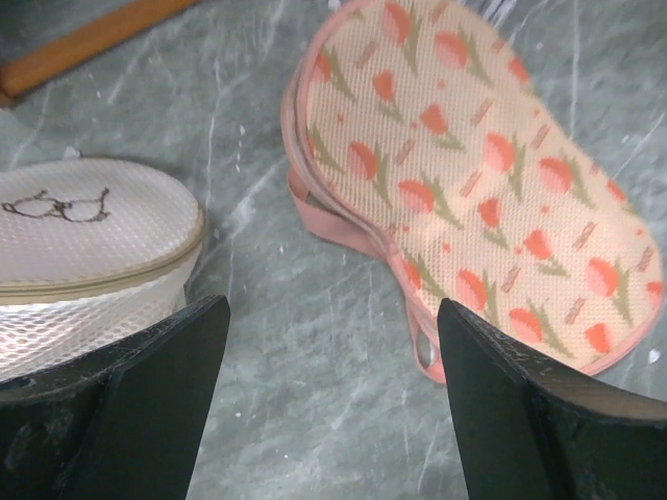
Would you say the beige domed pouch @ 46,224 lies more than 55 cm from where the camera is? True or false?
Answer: false
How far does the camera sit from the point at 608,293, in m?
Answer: I'd say 0.314 m.
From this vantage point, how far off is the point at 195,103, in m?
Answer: 0.350 m, roughly.
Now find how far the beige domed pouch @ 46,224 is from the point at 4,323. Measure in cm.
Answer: I get 7.0 cm.
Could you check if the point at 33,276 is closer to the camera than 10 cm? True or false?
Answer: false
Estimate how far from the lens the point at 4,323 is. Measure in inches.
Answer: 7.9 in or so.
